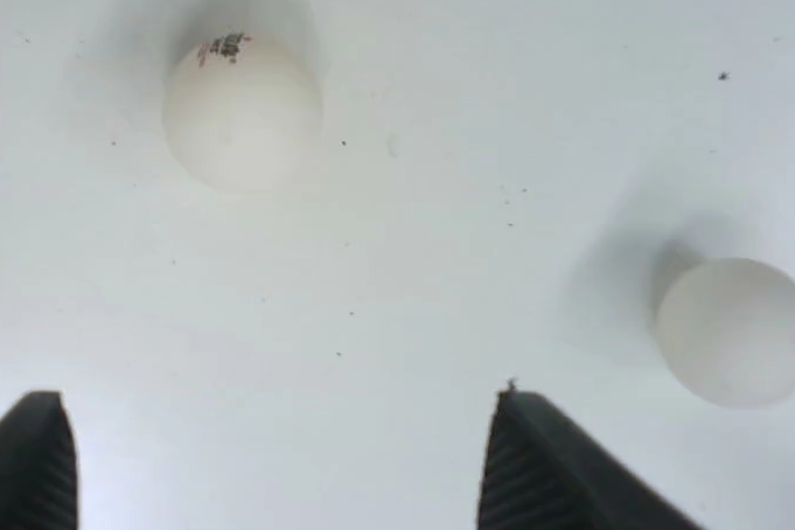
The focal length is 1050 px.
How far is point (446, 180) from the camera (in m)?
0.293
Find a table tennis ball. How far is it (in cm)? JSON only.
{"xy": [734, 328], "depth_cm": 27.7}
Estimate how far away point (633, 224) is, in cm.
30.5
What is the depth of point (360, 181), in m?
0.289
